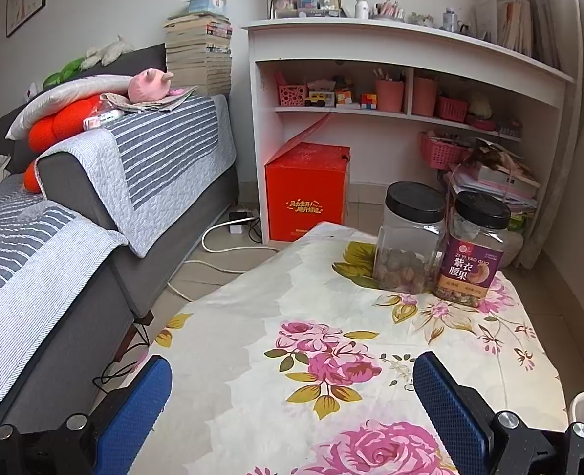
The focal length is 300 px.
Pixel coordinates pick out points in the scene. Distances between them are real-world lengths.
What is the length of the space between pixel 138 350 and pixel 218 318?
0.409m

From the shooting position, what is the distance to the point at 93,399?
0.492 m

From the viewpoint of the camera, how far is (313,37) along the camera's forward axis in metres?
0.689

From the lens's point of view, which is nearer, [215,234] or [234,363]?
[234,363]

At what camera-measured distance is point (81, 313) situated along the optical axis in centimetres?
50.2

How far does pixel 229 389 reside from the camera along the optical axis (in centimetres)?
32.9

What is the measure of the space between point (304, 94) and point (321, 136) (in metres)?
0.238

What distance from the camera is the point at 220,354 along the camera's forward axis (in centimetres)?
37.6

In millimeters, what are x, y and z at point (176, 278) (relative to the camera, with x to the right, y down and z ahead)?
(-373, 126, 918)

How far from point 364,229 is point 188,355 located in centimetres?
92.5

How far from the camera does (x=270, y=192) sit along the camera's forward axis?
1008mm

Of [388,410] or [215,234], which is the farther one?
[215,234]

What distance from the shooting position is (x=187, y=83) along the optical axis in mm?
931

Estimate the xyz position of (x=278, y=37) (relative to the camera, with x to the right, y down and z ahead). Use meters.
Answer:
(-0.037, -0.560, 0.704)

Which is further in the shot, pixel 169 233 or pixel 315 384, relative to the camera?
pixel 169 233

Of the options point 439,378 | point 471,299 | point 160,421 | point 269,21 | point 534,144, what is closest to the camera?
point 439,378

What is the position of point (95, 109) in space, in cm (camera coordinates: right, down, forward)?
(-54.6, -37.9, 66.3)

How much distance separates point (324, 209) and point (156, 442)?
85.8 centimetres

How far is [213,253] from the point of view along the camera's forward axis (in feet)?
3.409

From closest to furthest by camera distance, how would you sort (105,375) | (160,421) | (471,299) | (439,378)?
1. (439,378)
2. (160,421)
3. (471,299)
4. (105,375)

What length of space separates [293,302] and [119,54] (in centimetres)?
126.7

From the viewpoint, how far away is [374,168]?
127.5 cm

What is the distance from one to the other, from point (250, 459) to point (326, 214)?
840 millimetres
